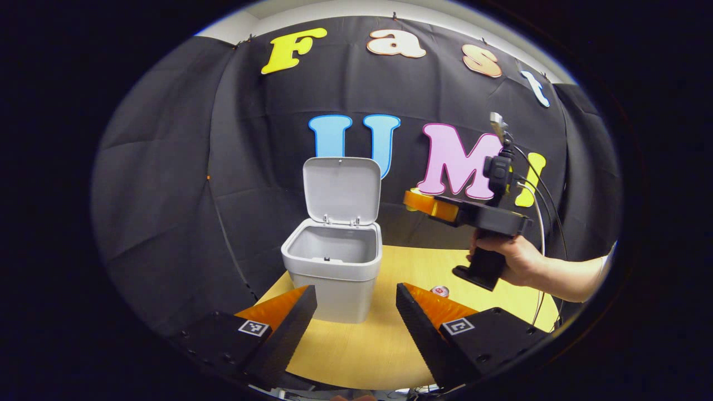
width of the rounded lid in scene	19.4 centimeters
the rounded lid at <342, 179> → the round pop can at <442, 290> length	45.6 centimeters
